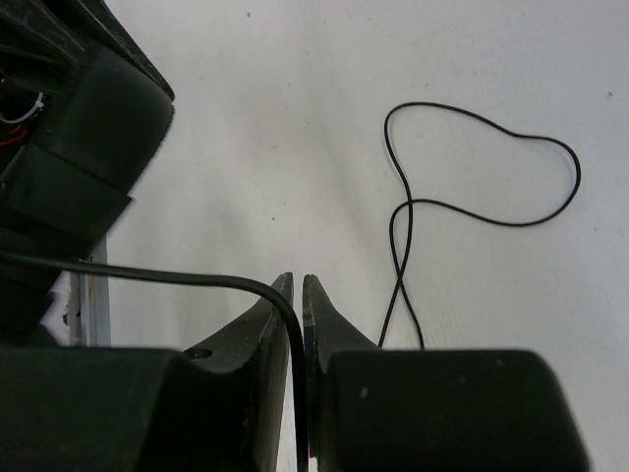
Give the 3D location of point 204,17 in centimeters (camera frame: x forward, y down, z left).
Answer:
(49.3, -29.0, 14.2)

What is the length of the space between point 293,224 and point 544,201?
0.759ft

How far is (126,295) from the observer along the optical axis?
0.39 m

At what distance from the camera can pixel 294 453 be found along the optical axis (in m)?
0.32

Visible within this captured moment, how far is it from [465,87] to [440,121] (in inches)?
1.87

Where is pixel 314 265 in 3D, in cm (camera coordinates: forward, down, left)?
(36.3, 2.3, 0.1)

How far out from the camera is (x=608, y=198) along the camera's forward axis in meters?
0.33

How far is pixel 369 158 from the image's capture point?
387mm

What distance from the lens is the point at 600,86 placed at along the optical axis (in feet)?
1.20

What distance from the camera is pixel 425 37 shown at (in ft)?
1.38

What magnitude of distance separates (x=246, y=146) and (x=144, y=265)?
165 millimetres

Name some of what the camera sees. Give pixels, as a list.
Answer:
- thin black cable (198, 278)

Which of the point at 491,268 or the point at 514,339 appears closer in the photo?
the point at 514,339

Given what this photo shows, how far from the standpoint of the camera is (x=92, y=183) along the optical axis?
12.3cm

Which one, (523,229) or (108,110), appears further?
(523,229)

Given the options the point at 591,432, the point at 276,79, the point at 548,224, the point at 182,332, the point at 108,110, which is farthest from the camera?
the point at 276,79

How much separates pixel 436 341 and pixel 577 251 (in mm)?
143

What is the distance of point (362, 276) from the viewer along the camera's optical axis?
351mm
